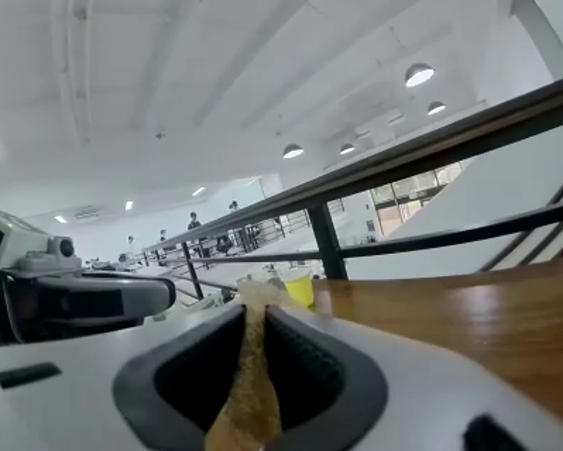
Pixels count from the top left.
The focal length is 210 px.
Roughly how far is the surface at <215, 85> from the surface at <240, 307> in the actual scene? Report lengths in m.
4.427 m
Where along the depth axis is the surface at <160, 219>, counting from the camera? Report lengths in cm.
501.5 cm
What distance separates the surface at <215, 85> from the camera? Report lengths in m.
3.393 m
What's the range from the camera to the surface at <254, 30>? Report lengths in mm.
2440 mm
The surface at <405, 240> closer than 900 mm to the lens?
yes
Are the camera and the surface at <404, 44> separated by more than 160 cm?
yes
